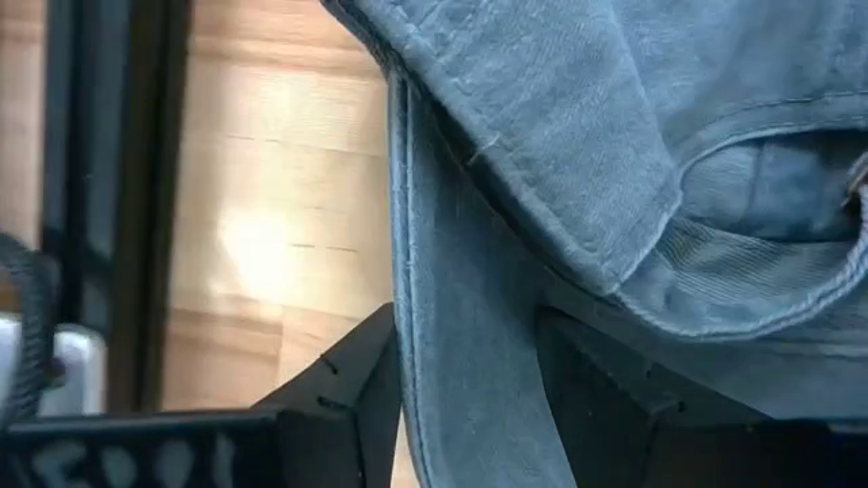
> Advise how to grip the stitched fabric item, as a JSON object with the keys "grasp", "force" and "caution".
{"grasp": "pinch a stitched edge or fold between the jaws", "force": "gentle but firm", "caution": "lift slowly, as the fabric can bend or slip"}
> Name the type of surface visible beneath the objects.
Light brown wood
> What depth does the camera see the spot @ (461, 338) at? Answer in centimetres.
10.3 cm
> Describe the move, relative to the hand, that would put the fingertips at the spot @ (612, 122). Answer in centimetres.
2.6 cm to the right / 4.9 cm up / 0.1 cm back
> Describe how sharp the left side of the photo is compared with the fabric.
The left side is blurry, while the fabric is in sharper focus.
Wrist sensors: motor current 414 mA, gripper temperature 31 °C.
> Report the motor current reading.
The motor current is 414 mA.
